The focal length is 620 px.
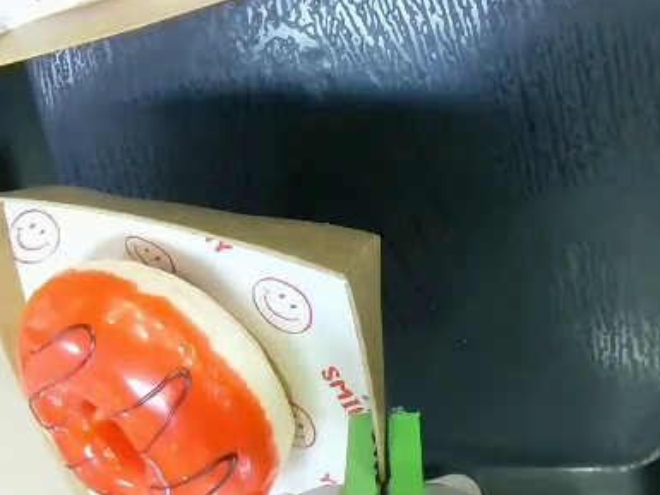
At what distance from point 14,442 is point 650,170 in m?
0.397

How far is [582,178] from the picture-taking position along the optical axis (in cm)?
18.8

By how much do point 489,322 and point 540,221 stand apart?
4.5cm

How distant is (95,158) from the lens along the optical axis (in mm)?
236

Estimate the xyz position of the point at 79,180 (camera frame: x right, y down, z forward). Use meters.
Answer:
(-0.104, -0.028, 0.244)

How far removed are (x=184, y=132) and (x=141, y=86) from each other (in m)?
0.024

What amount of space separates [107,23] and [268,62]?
0.179ft

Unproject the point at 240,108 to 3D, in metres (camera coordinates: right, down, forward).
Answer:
(-0.031, -0.048, 0.210)

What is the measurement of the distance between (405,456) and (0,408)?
330 millimetres

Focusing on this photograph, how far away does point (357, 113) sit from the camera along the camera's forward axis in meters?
0.200

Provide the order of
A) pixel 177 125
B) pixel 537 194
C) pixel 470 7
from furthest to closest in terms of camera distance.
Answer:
pixel 177 125 > pixel 537 194 > pixel 470 7

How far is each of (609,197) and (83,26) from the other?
0.593 feet

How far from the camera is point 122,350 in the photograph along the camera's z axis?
134mm

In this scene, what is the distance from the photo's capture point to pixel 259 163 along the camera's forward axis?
0.715 ft

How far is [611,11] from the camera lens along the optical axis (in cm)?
16.2

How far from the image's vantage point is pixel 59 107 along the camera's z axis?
23.1 centimetres

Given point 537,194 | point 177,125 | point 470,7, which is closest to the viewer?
point 470,7

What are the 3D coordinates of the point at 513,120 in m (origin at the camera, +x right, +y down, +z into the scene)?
(0.057, -0.040, 0.186)

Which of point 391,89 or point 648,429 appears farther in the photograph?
point 648,429

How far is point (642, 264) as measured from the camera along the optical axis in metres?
0.195

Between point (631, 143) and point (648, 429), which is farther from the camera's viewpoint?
point (648, 429)

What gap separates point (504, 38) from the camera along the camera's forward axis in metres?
0.176

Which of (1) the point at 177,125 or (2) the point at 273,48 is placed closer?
(2) the point at 273,48
